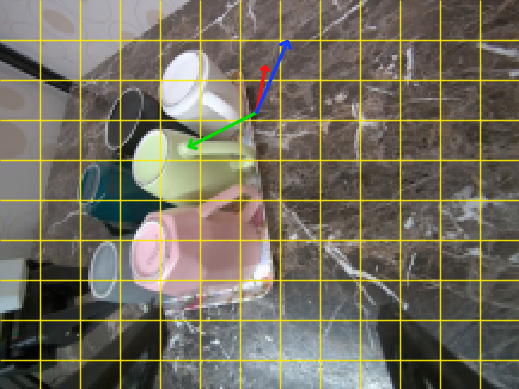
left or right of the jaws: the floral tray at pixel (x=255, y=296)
The answer is left.
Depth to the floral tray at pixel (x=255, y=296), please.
Looks like 23.3 cm.
